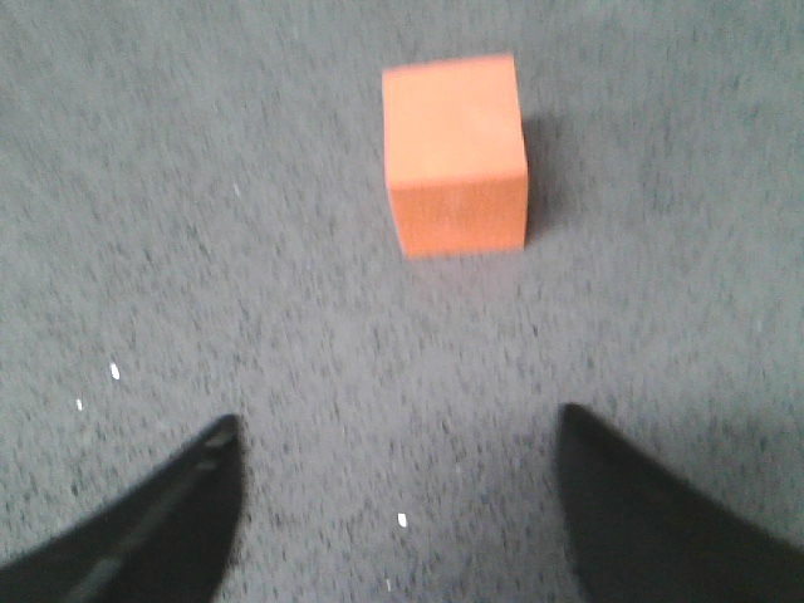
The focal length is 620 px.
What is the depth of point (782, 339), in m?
0.263
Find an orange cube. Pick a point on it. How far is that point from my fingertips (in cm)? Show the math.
Where the fingertips would meet: pixel (413, 456), depth ≈ 11.7 cm
Orange cube: pixel (456, 163), depth ≈ 25.5 cm
Ahead = object depth - fingertip depth = 25.5 - 11.7 = 13.8 cm
Right of the fingertips ≈ 2.1 cm
Down from the fingertips ≈ -8.3 cm
Distance = √(ahead² + right² + down²) = √(13.8² + 2.1² + (-8.3)²) = 16.2 cm
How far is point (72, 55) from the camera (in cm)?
41.7
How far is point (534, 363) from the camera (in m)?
0.273
